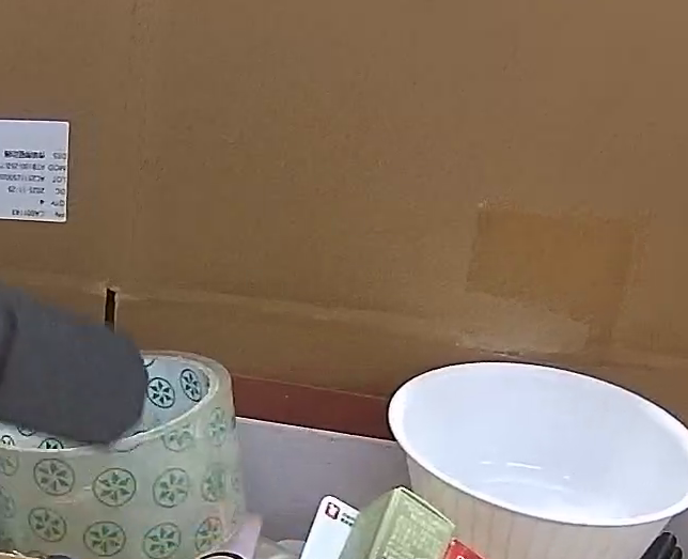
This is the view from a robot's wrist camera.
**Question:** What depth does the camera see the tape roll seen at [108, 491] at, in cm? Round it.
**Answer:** Depth: 20 cm.

